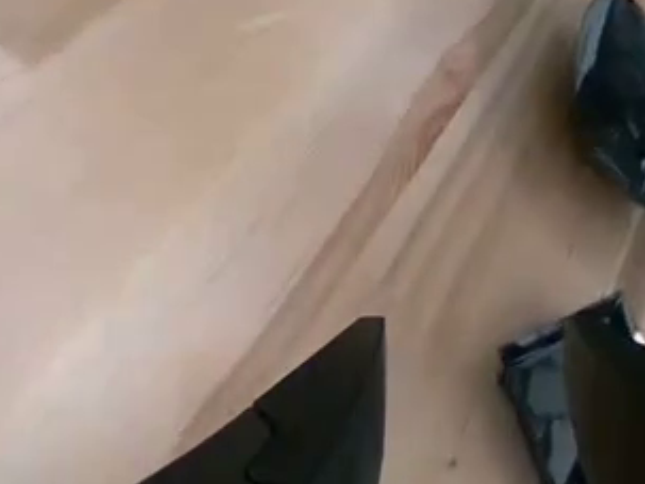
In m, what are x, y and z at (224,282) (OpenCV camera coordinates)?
(-0.024, 0.010, 0.183)

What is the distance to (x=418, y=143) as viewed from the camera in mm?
224

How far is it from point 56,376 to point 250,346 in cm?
4.4

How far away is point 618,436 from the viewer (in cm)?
7.9

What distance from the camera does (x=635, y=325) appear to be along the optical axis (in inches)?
9.60

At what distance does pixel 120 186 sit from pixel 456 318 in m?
0.103

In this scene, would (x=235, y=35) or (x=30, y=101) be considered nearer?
(x=30, y=101)

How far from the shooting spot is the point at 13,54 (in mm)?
177

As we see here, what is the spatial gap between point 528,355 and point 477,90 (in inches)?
3.83

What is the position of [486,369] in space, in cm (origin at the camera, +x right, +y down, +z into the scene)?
(5.1, 3.9, 20.9)

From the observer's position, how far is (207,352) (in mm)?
175

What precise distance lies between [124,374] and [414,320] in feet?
0.266

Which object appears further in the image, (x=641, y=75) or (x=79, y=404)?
(x=641, y=75)

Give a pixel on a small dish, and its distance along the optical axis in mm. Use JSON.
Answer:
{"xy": [541, 421], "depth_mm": 200}

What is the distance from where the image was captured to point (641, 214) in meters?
0.264

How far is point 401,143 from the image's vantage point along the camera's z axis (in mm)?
221

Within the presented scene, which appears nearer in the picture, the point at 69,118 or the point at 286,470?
the point at 286,470

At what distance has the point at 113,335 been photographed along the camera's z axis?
16.8 centimetres
